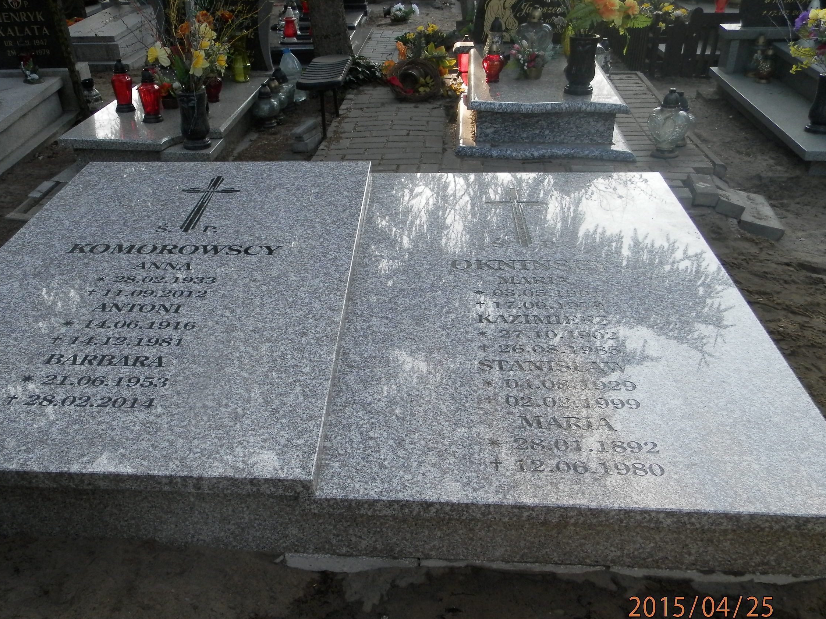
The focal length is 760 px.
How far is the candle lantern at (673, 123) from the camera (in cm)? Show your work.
Endpoints: (682, 92), (657, 158)
Actual size ≈ 34.4 cm
Apparent size = √((682 - 657)² + (158 - 92)²) = 71 px
Distance from the camera = focal length × actual size / apparent size = 760 × 34.4 / 71 = 368.2 cm
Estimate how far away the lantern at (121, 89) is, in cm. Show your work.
Endpoints: (117, 59), (127, 112)
Actual size ≈ 29.6 cm
Apparent size = √((127 - 117)² + (112 - 59)²) = 54 px
Distance from the camera = focal length × actual size / apparent size = 760 × 29.6 / 54 = 416.6 cm
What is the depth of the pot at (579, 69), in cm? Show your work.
Endpoints: (583, 35), (577, 95)
Actual size ≈ 30.7 cm
Apparent size = √((583 - 577)² + (95 - 35)²) = 60 px
Distance from the camera = focal length × actual size / apparent size = 760 × 30.7 / 60 = 388.9 cm
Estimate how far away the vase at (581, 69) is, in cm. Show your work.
Endpoints: (584, 36), (577, 95)
Actual size ≈ 30.5 cm
Apparent size = √((584 - 577)² + (95 - 36)²) = 59 px
Distance from the camera = focal length × actual size / apparent size = 760 × 30.5 / 59 = 392.9 cm
